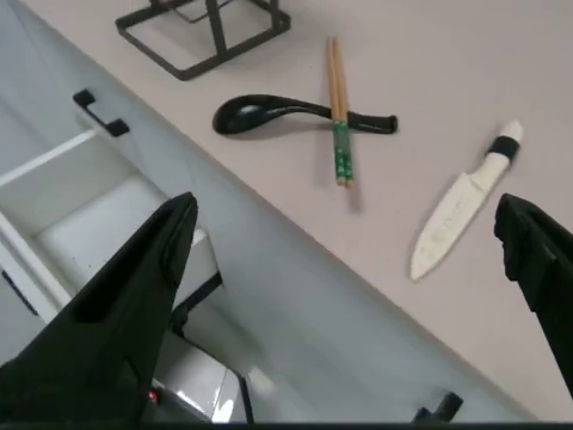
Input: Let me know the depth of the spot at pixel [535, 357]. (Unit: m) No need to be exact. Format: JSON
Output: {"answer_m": 0.24}
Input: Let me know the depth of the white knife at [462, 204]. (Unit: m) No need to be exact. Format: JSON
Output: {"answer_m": 0.30}
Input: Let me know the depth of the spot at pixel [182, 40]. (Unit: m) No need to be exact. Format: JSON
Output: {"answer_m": 0.42}
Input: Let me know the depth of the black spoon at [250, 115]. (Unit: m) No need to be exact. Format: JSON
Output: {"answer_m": 0.34}
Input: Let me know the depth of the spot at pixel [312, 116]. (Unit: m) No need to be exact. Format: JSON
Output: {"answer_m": 0.36}
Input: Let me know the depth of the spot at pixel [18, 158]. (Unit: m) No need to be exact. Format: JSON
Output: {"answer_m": 1.33}
